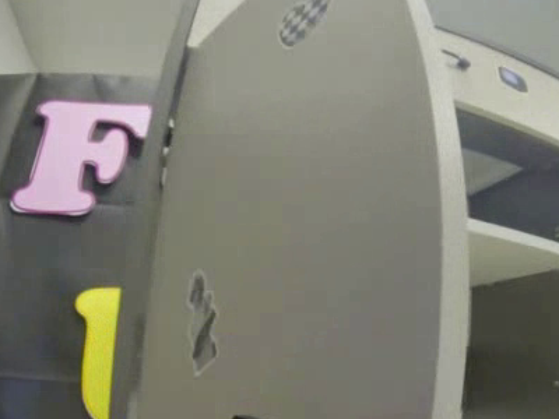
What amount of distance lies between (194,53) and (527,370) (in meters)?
0.651

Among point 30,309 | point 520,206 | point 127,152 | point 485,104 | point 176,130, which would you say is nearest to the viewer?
point 176,130

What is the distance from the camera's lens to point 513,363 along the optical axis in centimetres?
60.3

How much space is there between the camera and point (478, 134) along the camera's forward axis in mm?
569

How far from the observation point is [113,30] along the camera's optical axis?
2371mm

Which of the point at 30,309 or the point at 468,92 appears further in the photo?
the point at 30,309

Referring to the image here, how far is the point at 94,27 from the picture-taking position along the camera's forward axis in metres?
2.331

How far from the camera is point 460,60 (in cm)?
53.8

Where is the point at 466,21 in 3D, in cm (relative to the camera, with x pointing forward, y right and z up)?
(60.7, 29.0, 35.8)

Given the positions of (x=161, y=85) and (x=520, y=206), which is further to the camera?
(x=520, y=206)

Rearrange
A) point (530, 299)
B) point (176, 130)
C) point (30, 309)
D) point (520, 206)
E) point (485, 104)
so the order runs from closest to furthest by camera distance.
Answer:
point (176, 130), point (485, 104), point (530, 299), point (520, 206), point (30, 309)

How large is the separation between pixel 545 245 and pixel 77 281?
813mm

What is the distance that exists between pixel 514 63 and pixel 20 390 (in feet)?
3.543

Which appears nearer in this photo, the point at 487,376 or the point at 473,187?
the point at 487,376

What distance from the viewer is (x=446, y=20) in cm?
59.6

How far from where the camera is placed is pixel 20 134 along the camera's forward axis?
929 millimetres

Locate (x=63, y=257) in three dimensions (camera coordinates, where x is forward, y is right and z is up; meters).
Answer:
(0.827, -0.434, -0.092)

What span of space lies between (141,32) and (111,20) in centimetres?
20.7

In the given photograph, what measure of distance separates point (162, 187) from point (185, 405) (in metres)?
0.215

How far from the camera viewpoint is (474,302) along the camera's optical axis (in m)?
0.761

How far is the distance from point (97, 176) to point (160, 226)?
2.131ft

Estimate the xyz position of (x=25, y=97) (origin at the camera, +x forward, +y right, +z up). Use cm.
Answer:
(97.7, -60.9, 36.8)

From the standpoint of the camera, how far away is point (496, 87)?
544mm
